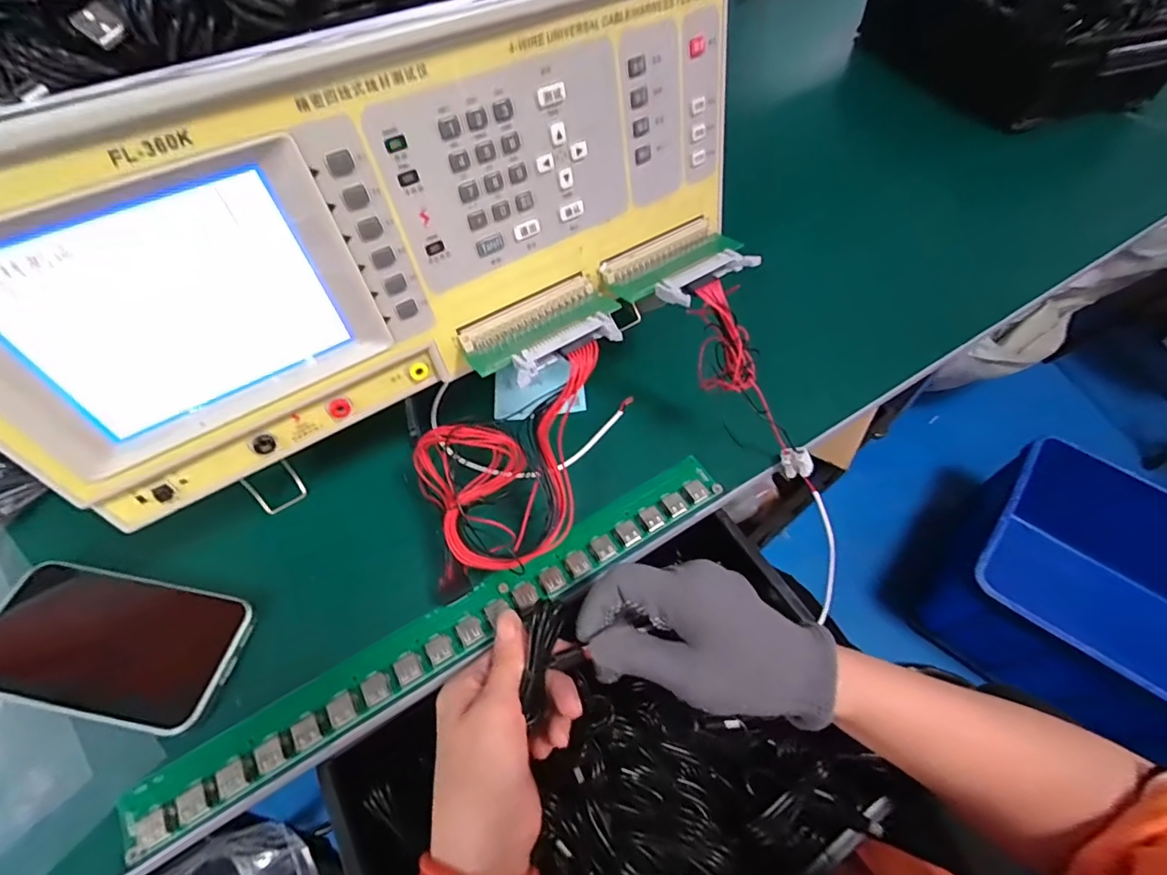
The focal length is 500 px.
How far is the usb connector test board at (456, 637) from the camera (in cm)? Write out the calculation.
Opposite edges: (123, 834), (711, 474)
Real size ≈ 43.0 cm
Apparent size = √((711 - 123)² + (834 - 474)²) = 689 px
Depth = focal length × real size / apparent size = 500 × 43.0 / 689 = 31.2 cm
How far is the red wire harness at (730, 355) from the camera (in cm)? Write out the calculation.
Opposite edges: (700, 260), (815, 491)
Real size ≈ 18.2 cm
Apparent size = √((815 - 700)² + (491 - 260)²) = 258 px
Depth = focal length × real size / apparent size = 500 × 18.2 / 258 = 35.3 cm
